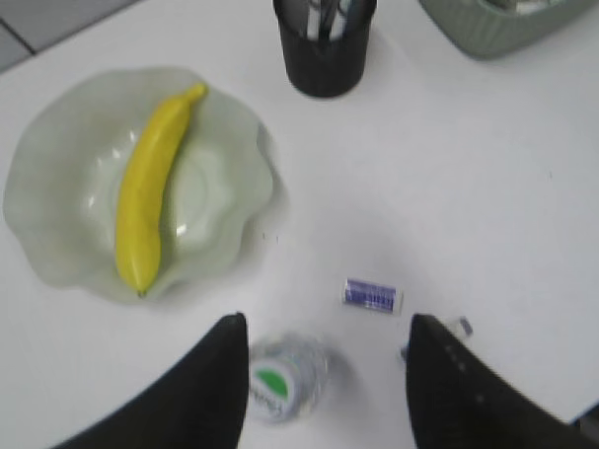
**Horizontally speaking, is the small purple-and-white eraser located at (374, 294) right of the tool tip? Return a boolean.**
True

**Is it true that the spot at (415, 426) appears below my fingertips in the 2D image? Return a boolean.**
True

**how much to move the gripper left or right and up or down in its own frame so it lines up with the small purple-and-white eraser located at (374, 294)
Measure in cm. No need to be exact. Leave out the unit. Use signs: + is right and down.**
[5, 14]

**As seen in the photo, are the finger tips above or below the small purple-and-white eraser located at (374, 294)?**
Below

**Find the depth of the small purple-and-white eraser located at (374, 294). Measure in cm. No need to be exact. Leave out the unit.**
42

